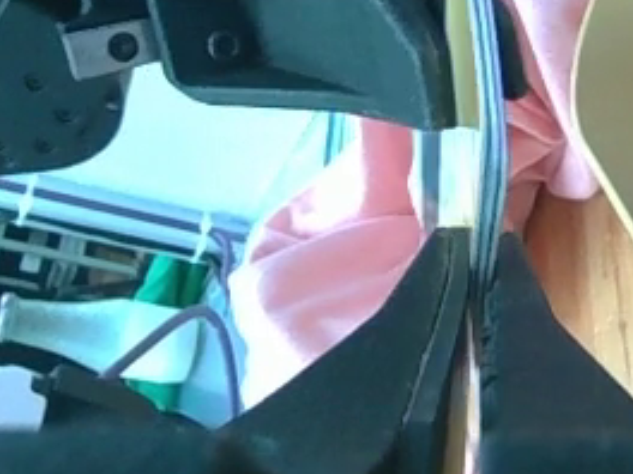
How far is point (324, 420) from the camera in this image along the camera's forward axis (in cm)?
8.2

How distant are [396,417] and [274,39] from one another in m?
0.122

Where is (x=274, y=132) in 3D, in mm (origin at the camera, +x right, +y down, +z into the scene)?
(-29, -81, 807)

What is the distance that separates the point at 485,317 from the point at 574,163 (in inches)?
8.94

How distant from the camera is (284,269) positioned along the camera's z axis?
0.391 meters

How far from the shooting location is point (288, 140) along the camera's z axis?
0.813 meters

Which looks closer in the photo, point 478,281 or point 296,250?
point 478,281

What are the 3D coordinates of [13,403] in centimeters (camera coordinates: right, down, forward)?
(-13.1, 7.2, 50.6)

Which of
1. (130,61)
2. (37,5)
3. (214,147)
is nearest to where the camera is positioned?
(130,61)

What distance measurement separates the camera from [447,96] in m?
0.146

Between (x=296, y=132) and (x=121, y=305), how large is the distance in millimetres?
264

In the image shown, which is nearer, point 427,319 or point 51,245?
point 427,319

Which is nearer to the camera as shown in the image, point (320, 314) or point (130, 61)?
point (130, 61)

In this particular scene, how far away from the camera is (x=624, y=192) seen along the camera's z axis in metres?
0.246

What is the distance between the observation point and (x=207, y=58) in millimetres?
201

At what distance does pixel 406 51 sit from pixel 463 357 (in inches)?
2.42

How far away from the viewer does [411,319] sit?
106mm

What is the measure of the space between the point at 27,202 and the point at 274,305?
0.537 metres

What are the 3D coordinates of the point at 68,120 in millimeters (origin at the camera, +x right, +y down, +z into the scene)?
(-71, -35, 321)

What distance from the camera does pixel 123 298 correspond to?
1.024 metres

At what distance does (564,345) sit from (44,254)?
37.09 inches

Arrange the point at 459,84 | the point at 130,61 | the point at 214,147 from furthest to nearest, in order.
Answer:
1. the point at 214,147
2. the point at 130,61
3. the point at 459,84

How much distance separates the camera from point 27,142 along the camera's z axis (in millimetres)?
326
